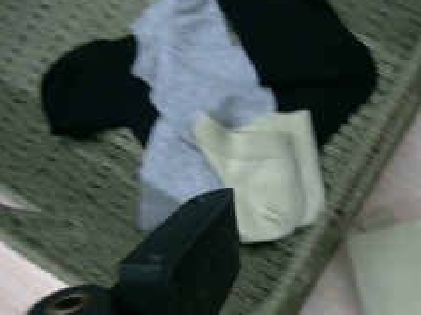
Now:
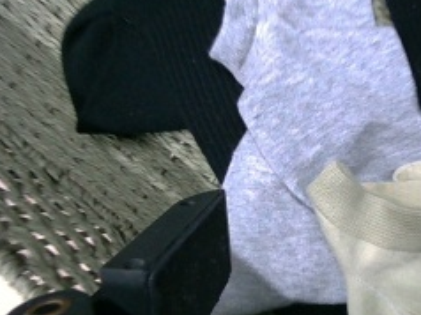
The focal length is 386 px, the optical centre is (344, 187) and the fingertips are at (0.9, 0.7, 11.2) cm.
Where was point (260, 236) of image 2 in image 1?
[171, 171]
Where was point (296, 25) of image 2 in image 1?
[184, 52]
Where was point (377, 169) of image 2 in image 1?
[238, 122]
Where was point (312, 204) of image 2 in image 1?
[197, 142]
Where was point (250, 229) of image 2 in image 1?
[164, 168]
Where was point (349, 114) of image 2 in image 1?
[217, 93]
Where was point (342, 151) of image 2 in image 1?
[214, 113]
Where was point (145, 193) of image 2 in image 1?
[100, 173]
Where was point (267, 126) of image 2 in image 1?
[168, 104]
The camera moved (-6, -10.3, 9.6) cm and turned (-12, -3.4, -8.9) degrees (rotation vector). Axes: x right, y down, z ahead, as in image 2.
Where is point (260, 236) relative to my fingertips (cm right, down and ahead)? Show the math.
Match in image 1: (171, 171)
Lens distortion: small
With the camera's turn undone = (171, 171) rotated by (12, 3.4, 8.9) degrees = (203, 64)
Shift in y = 64 - 236 = -172 px
Pixels from centre = 64 - 187 = -123 px
Depth = (focal length * move down - pixels from centre * move ahead) / shift = (386 * (-10.3) - (-123) * 9.6) / (-172) = (-3975.8 - (-1180.8)) / (-172) = -2795 / (-172) = 16.2 cm
Right of the camera = (x - centre x) * depth / focal length = (260 - 344) * 16.2 / 386 = -3.5 cm
Down from the camera = (y - centre y) * depth / focal length = (236 - 187) * 16.2 / 386 = 2.1 cm
Offset = (right, down, depth) - fingertips = (-3.5, 2.1, 16.2) - (0.9, 0.7, 11.2) = (-4.4, 1.4, 5.0) cm
Between the fingers? no
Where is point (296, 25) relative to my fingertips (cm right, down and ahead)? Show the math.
Match in image 1: (184, 52)
Lens distortion: small
With the camera's turn undone = (184, 52) rotated by (12, 3.4, 8.9) degrees = (225, -67)
Shift in y = -67 - 25 = -92 px
Pixels from centre = -67 - 187 = -254 px
Depth = (focal length * move down - pixels from centre * move ahead) / shift = (386 * (-10.3) - (-254) * 9.6) / (-92) = (-3975.8 - (-2438.4)) / (-92) = -1537.4 / (-92) = 16.7 cm
Right of the camera = (x - centre x) * depth / focal length = (296 - 344) * 16.7 / 386 = -2.1 cm
Down from the camera = (y - centre y) * depth / focal length = (25 - 187) * 16.7 / 386 = -7.0 cm
Offset = (right, down, depth) - fingertips = (-2.1, -7.0, 16.7) - (0.9, 0.7, 11.2) = (-3.0, -7.7, 5.5) cm
Between the fingers? no
